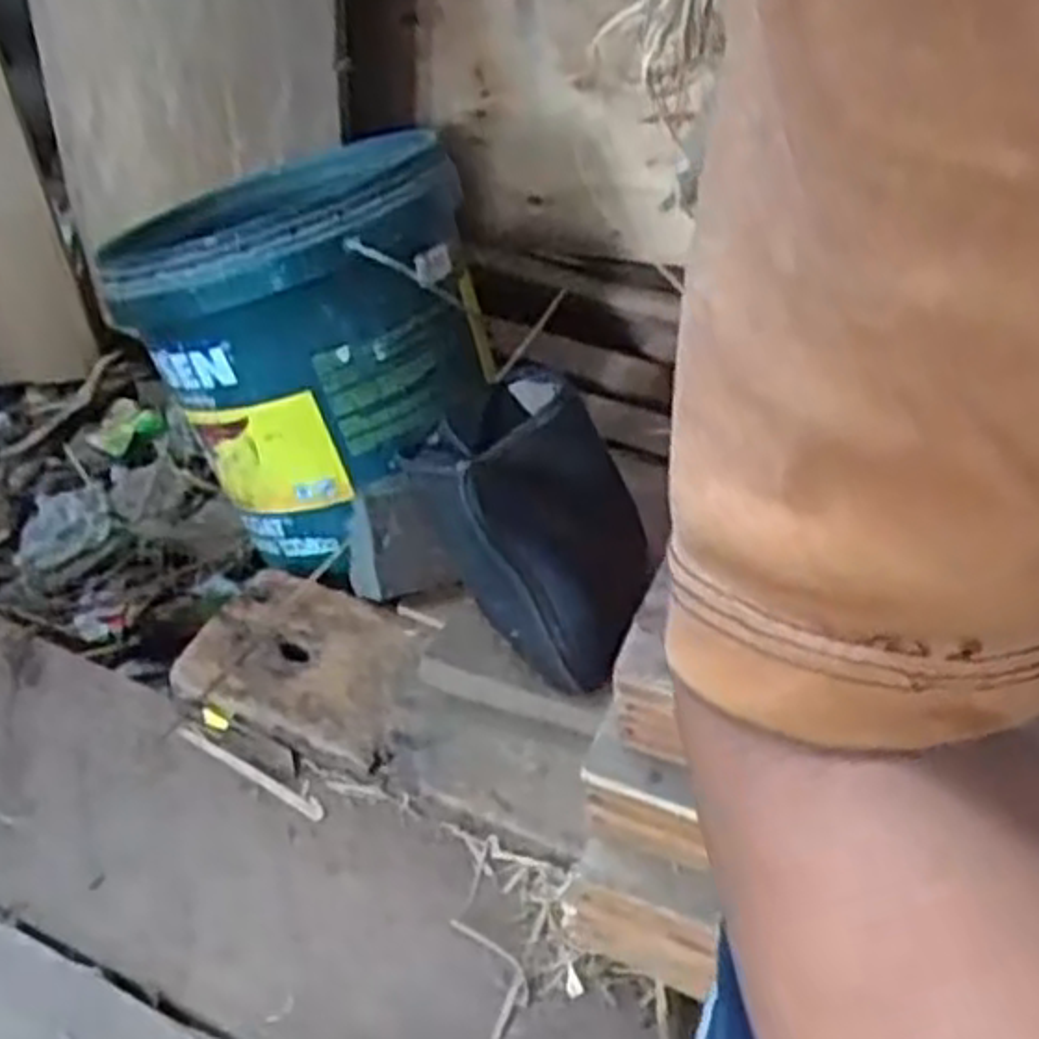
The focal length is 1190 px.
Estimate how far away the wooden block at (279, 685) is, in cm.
94.7
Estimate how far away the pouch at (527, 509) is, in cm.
88.1
